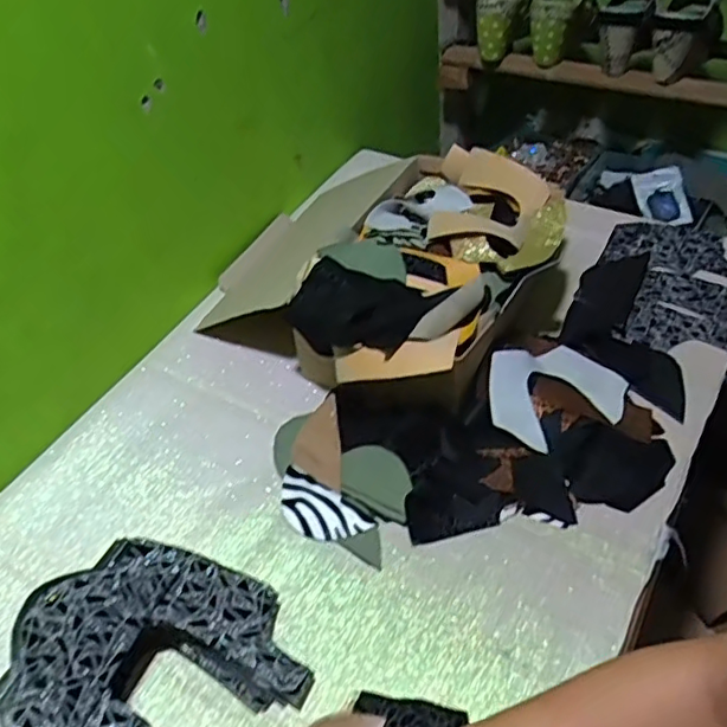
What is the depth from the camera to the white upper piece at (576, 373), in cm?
72.9
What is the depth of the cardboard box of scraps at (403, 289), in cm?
80.3
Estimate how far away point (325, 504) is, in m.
0.669
